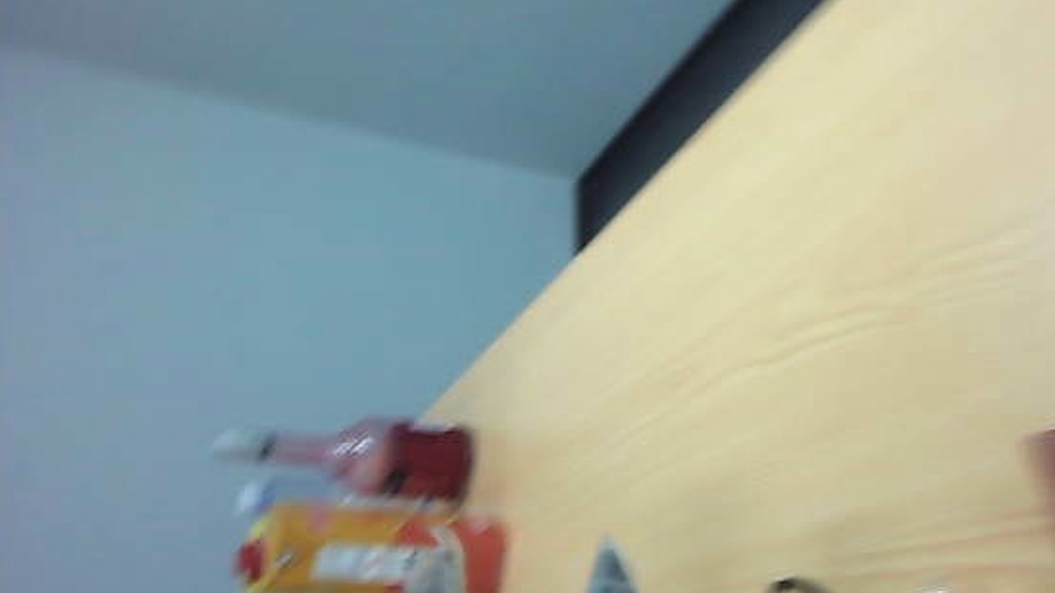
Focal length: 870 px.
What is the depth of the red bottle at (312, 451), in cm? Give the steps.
Physical size ≈ 28.5 cm
Edge pixels: (215, 445), (472, 462)
Size in the image = √((472 − 215)² + (462 − 445)²) = 258 px
Depth = focal length × physical size ÷ size in the image = 870 × 28.5 ÷ 258 = 96.1 cm
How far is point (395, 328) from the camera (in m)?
2.375
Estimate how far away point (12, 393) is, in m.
1.915
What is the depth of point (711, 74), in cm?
228.1
